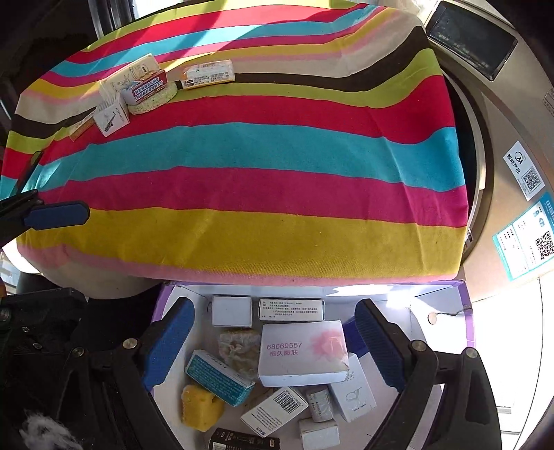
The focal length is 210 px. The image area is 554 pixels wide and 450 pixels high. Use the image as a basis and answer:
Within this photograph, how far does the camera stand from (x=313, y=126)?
19.0cm

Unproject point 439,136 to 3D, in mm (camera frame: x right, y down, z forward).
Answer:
(176, -108, 159)

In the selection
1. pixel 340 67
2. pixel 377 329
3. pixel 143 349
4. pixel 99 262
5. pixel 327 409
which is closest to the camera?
pixel 143 349

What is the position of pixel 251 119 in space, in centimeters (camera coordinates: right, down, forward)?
(-2.4, -11.9, 19.3)

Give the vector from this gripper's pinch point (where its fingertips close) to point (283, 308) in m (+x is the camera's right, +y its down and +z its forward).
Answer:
(0.007, 0.040, 0.089)

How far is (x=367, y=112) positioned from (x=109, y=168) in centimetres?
29.5

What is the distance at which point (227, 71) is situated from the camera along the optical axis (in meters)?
0.221

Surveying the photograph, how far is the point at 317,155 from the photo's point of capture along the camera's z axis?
0.564ft

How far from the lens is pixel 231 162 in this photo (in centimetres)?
16.6

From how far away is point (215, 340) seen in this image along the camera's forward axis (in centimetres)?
21.5

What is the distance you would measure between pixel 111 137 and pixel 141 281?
0.604 feet

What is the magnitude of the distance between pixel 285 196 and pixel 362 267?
0.074m

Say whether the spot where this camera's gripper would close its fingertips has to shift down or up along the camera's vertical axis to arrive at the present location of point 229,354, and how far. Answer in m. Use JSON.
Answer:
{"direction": "down", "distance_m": 0.091}

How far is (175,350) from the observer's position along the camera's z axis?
0.267ft

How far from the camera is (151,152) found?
6.76 inches

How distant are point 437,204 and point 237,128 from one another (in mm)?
202

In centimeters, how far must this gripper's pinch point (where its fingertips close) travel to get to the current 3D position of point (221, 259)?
4.2

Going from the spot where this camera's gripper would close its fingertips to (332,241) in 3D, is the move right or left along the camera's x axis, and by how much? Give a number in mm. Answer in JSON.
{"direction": "right", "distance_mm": 38}

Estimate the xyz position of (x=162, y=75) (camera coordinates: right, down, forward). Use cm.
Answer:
(-15.2, -21.8, 19.6)

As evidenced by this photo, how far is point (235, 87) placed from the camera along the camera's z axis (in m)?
0.227

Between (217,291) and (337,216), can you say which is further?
(217,291)

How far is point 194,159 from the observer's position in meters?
0.167

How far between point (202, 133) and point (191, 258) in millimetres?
127

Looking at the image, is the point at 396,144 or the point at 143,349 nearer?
the point at 143,349

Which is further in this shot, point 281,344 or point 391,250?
point 281,344

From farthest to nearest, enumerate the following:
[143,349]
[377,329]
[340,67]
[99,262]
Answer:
[340,67] → [99,262] → [377,329] → [143,349]

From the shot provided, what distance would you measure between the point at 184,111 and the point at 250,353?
0.285m
